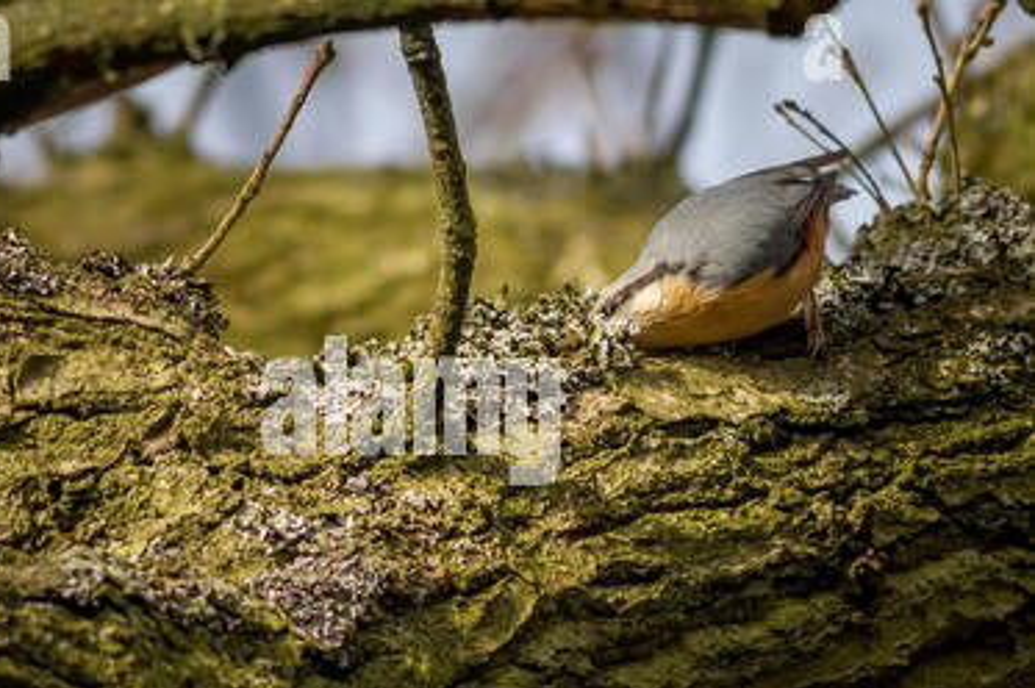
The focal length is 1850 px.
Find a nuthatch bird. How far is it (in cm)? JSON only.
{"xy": [728, 262], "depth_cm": 72.6}
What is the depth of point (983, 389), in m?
0.72
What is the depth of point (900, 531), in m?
0.68
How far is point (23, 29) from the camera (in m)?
0.54
